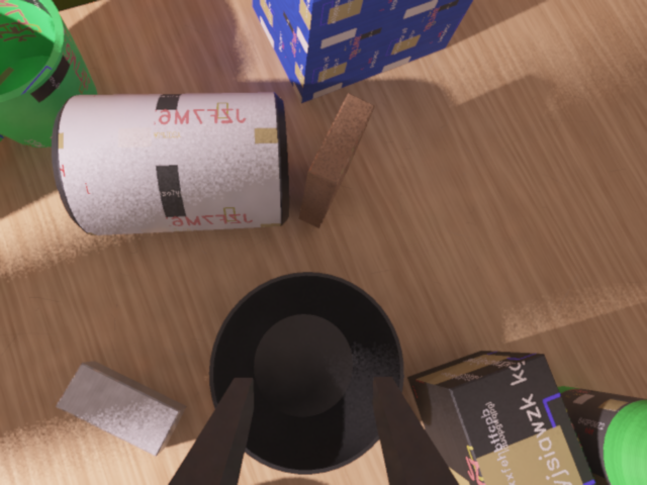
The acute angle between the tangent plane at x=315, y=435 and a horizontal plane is 52 deg.
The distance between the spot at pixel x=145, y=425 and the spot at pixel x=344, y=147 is 17.6 centimeters.
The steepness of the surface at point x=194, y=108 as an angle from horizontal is 24 deg.
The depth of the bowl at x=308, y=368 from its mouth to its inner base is 3.8 centimeters.
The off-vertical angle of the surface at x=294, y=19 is 0 deg.
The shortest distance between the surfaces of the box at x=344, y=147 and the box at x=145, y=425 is 12.9 centimeters.
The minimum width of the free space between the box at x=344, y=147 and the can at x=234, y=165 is 0.8 centimeters.
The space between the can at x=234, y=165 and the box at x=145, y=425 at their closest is 6.8 centimeters.
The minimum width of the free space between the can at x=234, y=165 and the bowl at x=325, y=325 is 2.9 centimeters.
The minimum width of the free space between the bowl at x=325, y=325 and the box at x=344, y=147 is 3.5 centimeters.
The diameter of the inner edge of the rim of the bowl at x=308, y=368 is 9.3 centimeters.
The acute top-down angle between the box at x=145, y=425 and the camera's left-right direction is 26 deg.
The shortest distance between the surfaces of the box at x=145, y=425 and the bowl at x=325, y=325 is 2.6 centimeters.
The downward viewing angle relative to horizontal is 76 deg.
